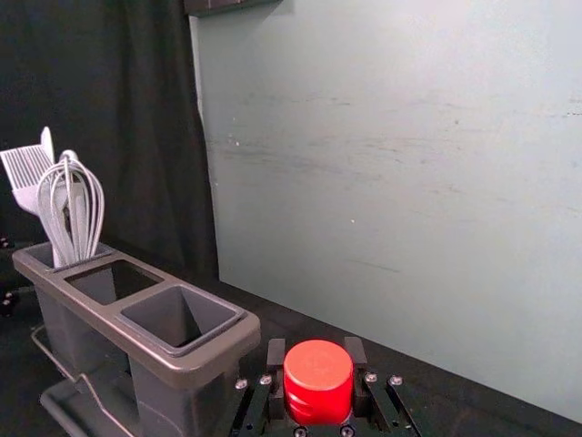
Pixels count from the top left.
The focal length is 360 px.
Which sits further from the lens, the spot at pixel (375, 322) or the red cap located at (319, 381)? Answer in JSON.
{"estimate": "spot at pixel (375, 322)"}
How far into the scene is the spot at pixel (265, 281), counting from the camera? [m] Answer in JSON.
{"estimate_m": 0.968}
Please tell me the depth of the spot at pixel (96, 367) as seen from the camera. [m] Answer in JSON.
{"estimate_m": 0.309}
